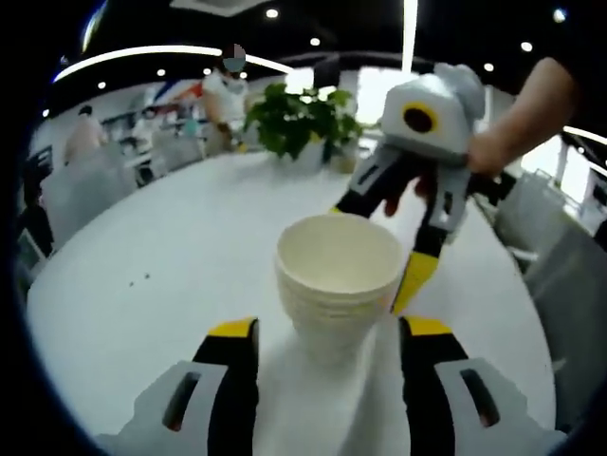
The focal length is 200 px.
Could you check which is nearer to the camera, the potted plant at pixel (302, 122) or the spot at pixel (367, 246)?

The closer one is the spot at pixel (367, 246).

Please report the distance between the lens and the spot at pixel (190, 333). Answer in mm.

The spot at pixel (190, 333) sits about 162 millimeters away.

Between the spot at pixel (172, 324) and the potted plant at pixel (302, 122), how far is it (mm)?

Just about 541 millimeters.

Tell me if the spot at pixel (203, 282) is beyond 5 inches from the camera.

yes

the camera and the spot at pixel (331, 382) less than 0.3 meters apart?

yes

